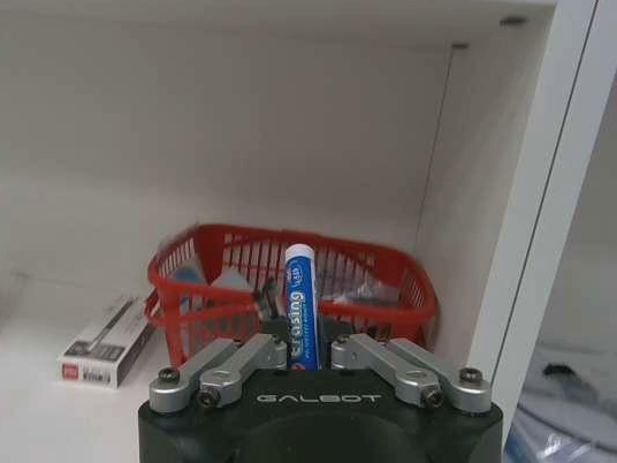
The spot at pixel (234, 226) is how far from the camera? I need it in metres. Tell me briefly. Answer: In camera coordinates, the spot at pixel (234, 226) has a depth of 0.515 metres.
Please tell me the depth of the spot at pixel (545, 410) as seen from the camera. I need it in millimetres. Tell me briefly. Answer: From where the picture was taken, the spot at pixel (545, 410) is about 360 millimetres away.
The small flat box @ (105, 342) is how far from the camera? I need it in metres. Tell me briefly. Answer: The small flat box @ (105, 342) appears at a camera distance of 0.423 metres.
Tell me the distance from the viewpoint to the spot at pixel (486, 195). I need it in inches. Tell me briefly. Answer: The depth of the spot at pixel (486, 195) is 12.0 inches.
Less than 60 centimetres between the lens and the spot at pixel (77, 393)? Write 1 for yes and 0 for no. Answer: 1
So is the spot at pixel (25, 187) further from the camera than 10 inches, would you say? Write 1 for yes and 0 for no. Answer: 1
